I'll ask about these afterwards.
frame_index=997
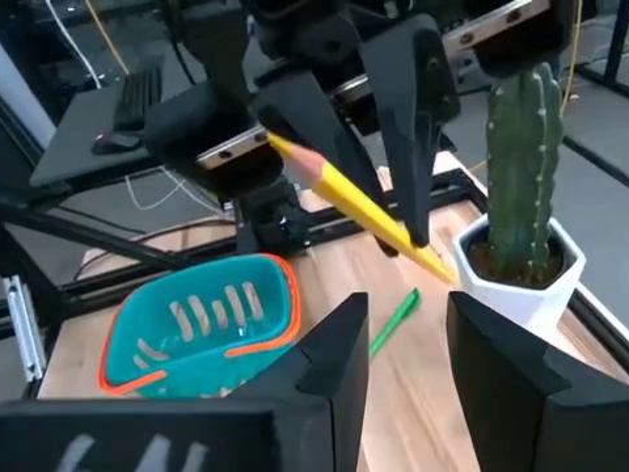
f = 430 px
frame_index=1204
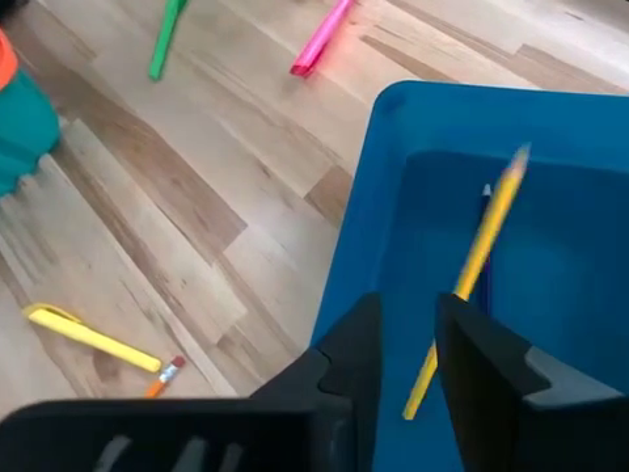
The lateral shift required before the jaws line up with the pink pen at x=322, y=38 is 5.5 centimeters left.
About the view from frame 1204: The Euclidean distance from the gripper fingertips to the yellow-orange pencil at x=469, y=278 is 17.9 centimeters.
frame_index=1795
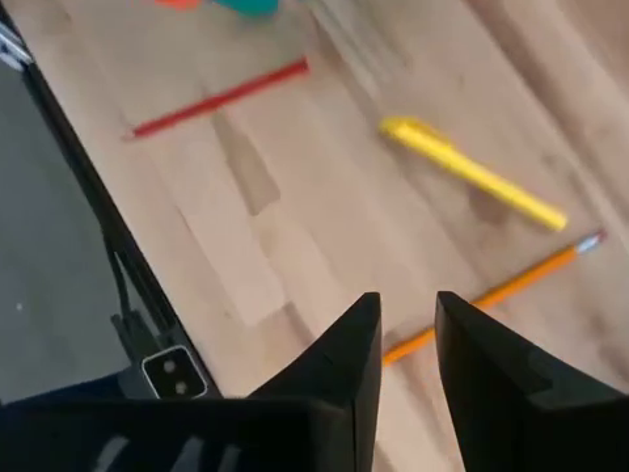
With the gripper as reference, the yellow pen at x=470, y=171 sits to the right.
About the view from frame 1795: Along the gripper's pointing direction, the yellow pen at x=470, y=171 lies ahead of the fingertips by 17.9 centimeters.
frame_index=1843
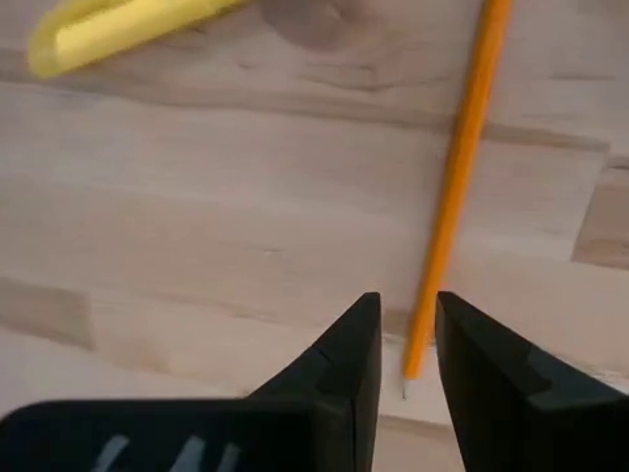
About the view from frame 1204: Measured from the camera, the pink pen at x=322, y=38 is 36.1 centimeters away.
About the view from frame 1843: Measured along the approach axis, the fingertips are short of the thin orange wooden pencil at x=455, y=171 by 4.5 centimeters.
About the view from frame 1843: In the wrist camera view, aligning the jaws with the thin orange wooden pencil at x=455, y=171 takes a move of 1.7 centimeters right and 2.6 centimeters up.
